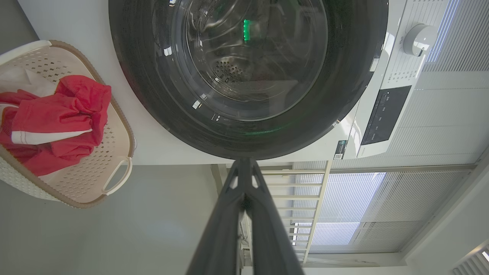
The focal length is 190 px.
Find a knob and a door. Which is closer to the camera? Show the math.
Knob: at (418, 38), depth ≈ 32.5 cm
Door: at (153, 96), depth ≈ 37.3 cm
Depths: 32.5 < 37.3
Answer: knob
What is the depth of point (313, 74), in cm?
37.0
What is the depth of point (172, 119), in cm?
40.0
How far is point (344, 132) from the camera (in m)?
0.459
